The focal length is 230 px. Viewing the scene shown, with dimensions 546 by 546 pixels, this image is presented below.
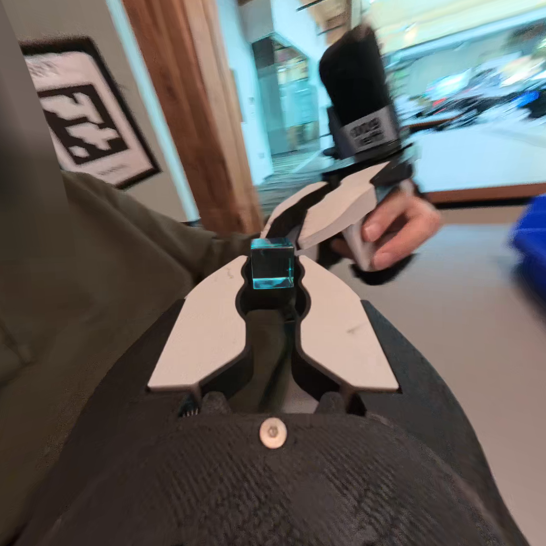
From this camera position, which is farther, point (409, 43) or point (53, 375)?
point (409, 43)

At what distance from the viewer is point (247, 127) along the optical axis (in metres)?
4.502

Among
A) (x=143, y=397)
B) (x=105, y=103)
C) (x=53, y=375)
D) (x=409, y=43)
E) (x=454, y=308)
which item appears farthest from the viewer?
(x=409, y=43)

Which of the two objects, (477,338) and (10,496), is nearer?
(10,496)

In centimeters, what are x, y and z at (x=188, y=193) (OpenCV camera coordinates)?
(-115.2, -107.8, 310.8)

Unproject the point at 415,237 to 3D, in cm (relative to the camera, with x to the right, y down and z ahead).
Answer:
(9.6, -2.4, 15.4)

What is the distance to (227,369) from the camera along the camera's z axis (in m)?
0.067

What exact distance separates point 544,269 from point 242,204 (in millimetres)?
696

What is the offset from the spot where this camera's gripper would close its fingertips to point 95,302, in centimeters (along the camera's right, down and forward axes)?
(-20.4, 4.1, 11.9)

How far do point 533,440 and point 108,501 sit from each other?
11.73 inches

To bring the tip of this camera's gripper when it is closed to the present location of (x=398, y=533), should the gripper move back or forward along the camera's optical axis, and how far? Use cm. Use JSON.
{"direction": "back", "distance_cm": 10.7}

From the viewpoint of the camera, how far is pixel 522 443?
7.34 inches

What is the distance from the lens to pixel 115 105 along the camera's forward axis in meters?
0.598

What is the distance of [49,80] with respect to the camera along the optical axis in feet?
1.635

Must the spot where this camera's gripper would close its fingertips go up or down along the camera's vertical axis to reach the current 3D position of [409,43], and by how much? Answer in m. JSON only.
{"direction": "up", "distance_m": 4.355}

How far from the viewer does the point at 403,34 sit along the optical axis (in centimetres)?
431.9

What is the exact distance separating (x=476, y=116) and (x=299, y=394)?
5320 mm

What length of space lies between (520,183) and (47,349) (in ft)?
2.832

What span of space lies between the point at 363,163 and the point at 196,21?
680 mm

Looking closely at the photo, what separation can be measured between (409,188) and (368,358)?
0.164 m

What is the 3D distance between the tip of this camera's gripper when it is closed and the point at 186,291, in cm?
20.0

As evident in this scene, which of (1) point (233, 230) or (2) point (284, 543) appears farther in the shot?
(1) point (233, 230)

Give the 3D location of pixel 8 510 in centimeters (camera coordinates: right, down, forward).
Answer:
(-16.0, 14.4, 13.9)

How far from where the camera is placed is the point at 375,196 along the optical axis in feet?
0.446

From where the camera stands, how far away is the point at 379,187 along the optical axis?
0.136 m

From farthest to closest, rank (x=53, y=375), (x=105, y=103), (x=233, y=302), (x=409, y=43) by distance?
(x=409, y=43)
(x=105, y=103)
(x=53, y=375)
(x=233, y=302)

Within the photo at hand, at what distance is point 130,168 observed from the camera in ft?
2.134
